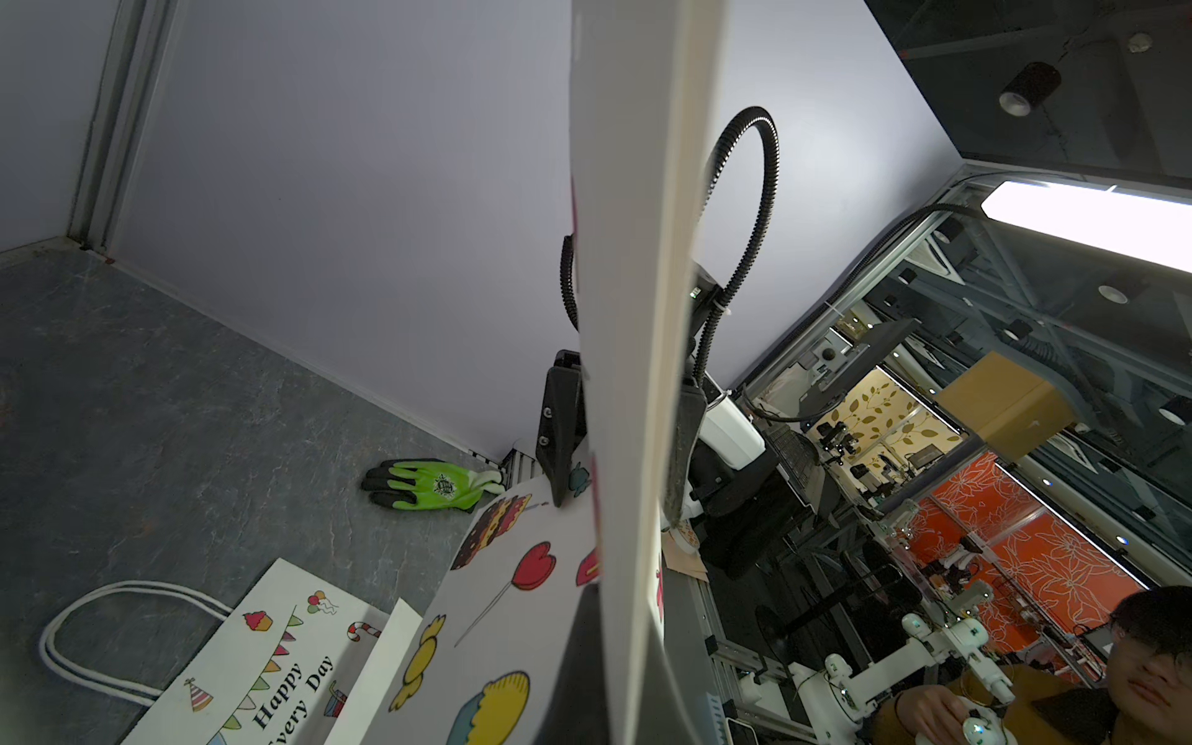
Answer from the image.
Prompt: I'd like the real length of the green glove, please.
A) 12.7 centimetres B) 22.8 centimetres
Response: B

Prompt: Can I get the width of the green glove?
A) 2.9 centimetres B) 4.7 centimetres C) 7.7 centimetres D) 12.5 centimetres
Response: C

Prompt: Which has the lower depth value, the green glove or the bag near [267, 681]?
A) the bag B) the green glove
Response: A

